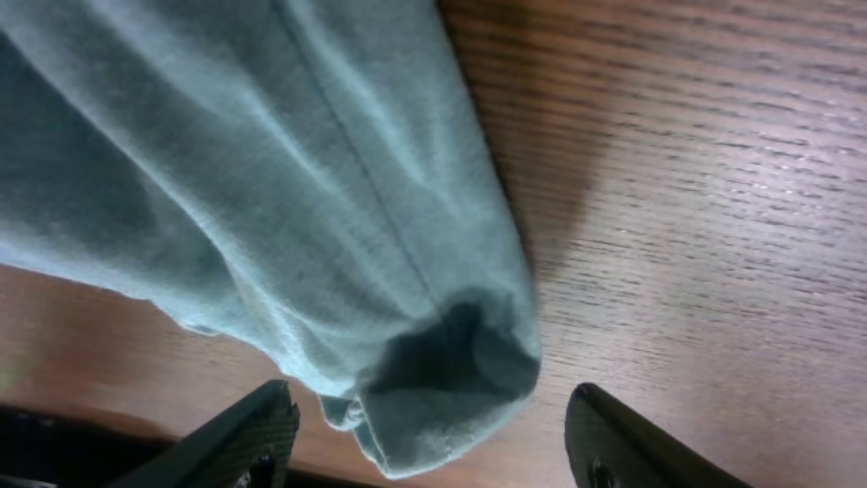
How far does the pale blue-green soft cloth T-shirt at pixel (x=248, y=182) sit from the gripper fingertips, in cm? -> Approximately 5.9 centimeters.
